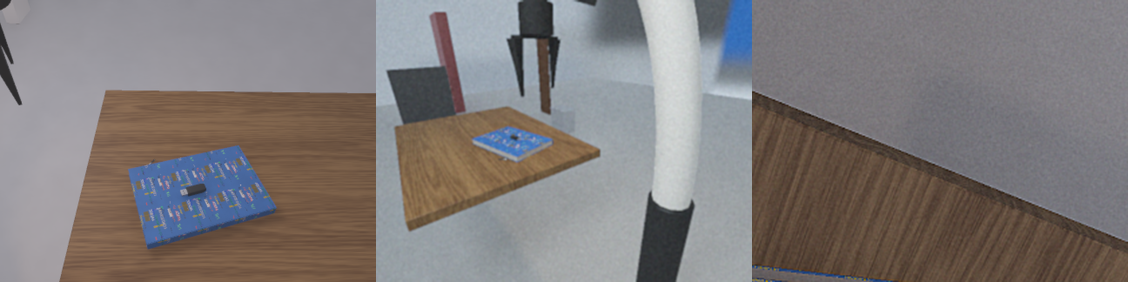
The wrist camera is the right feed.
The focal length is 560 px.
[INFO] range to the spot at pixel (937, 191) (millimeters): 414
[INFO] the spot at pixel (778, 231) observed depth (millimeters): 431
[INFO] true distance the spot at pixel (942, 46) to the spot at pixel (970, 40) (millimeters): 51
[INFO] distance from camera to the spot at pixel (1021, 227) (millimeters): 419
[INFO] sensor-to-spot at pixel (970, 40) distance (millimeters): 993
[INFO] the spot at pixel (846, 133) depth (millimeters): 424
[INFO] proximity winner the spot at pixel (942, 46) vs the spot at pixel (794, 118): spot at pixel (794, 118)
